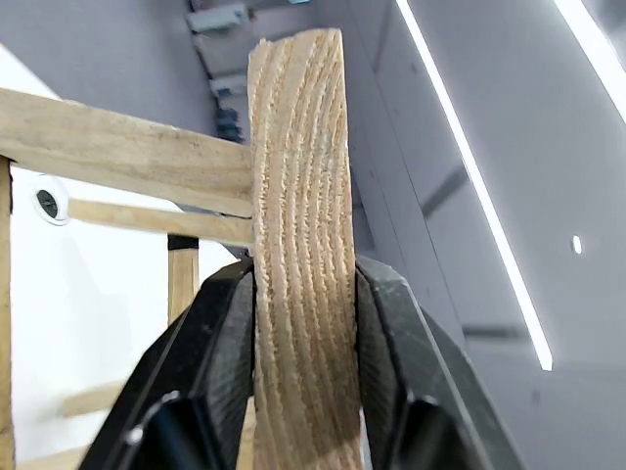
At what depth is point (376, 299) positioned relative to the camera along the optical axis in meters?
0.068

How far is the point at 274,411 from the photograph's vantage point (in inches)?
3.05

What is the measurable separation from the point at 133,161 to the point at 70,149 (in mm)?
21

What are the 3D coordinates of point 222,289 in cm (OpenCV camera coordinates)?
(-2.3, 1.0, 7.4)

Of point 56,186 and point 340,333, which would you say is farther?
point 56,186

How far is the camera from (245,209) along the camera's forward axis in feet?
0.329

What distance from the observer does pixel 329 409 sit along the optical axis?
78 mm

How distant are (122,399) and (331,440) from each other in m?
0.051

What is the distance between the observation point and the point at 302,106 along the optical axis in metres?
0.090

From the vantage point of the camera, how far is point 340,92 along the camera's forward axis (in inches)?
3.65

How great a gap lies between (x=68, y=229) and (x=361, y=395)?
0.401m

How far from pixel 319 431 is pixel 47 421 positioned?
311 mm

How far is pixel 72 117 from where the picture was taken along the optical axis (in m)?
0.098

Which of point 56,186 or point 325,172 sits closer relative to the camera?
point 325,172

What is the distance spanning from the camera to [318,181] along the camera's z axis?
0.286ft

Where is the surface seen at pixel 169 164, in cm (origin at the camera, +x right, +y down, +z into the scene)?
(-4.7, -2.8, 9.7)

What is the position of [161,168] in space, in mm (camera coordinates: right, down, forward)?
(-50, -27, 97)

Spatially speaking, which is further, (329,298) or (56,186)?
(56,186)

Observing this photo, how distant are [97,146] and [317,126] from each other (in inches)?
2.86

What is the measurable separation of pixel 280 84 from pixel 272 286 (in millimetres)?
61

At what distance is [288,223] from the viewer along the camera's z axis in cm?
8.4
